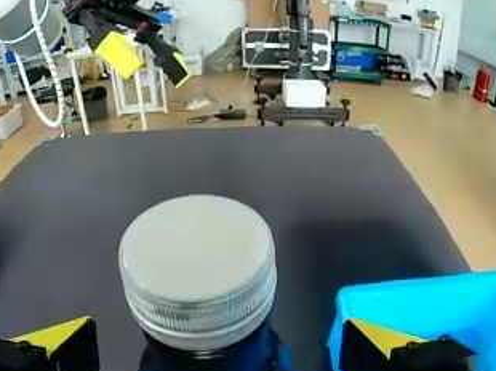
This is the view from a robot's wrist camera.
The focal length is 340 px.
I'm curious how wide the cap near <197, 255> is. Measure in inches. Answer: about 1.5 inches
